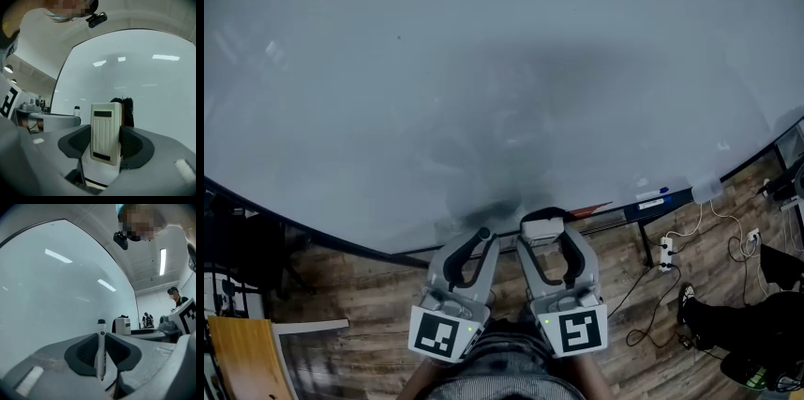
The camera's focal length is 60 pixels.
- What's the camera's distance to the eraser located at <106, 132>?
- around 8.2 centimetres
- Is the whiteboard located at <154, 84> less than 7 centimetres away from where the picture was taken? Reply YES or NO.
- NO
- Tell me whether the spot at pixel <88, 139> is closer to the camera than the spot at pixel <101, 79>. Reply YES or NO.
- YES
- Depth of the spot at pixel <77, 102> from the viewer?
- around 22.8 centimetres
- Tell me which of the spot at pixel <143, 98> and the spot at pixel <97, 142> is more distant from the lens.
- the spot at pixel <143, 98>
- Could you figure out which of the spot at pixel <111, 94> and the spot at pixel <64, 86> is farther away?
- the spot at pixel <64, 86>
